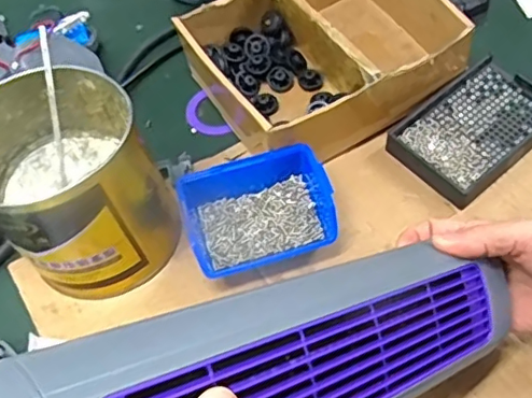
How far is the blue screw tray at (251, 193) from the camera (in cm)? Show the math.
Opposite edges: (185, 231), (333, 189)
True size ~ 12.1 cm
Apparent size = sqrt((333 - 185)**2 + (231 - 189)**2) = 154 px
Focal length ~ 600 px
Distance = focal length * true size / apparent size = 600 * 12.1 / 154 = 47.1 cm
